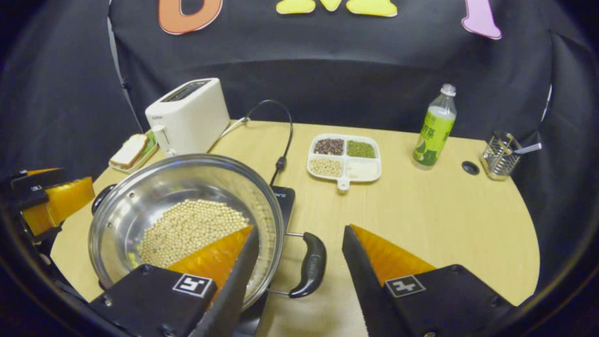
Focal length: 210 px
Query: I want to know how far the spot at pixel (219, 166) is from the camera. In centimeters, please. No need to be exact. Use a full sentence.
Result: From where the picture was taken, the spot at pixel (219, 166) is about 26 cm away.
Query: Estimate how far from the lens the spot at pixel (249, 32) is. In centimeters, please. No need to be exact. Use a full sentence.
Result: Relative to the camera, the spot at pixel (249, 32) sits at a depth of 48 cm.
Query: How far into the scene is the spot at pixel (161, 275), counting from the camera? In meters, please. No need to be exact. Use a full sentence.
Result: The distance between the lens and the spot at pixel (161, 275) is 0.07 m.
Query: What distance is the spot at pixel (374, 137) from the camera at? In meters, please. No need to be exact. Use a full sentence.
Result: The estimated depth of the spot at pixel (374, 137) from the camera is 0.51 m.
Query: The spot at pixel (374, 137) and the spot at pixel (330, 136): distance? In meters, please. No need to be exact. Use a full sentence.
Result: The spot at pixel (330, 136) lies at a distance from the spot at pixel (374, 137) of about 0.12 m.
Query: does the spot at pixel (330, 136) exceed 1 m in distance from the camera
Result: no
